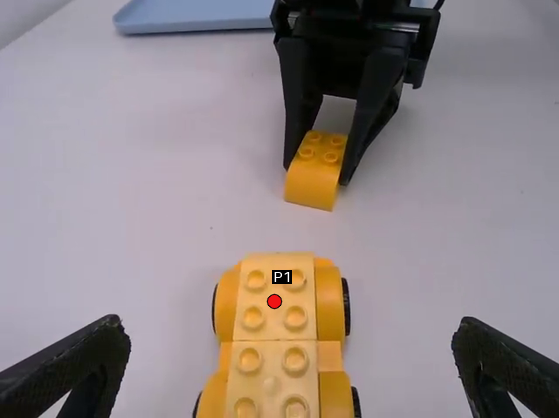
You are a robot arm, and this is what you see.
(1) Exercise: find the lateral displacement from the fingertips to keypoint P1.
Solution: Left by 0.5cm
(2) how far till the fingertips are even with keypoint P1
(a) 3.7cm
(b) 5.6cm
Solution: (a) 3.7cm
